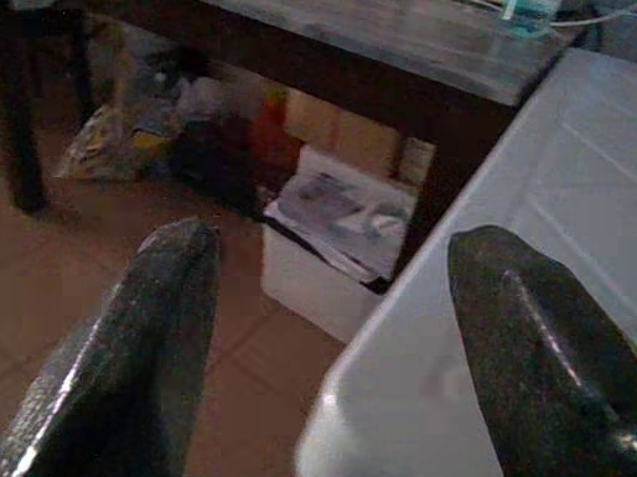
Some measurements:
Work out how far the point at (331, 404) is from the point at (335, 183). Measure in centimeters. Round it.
99
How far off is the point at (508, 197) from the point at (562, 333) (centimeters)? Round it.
25
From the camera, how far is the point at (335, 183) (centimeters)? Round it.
114
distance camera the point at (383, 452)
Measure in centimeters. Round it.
16
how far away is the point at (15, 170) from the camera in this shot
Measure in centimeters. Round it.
121
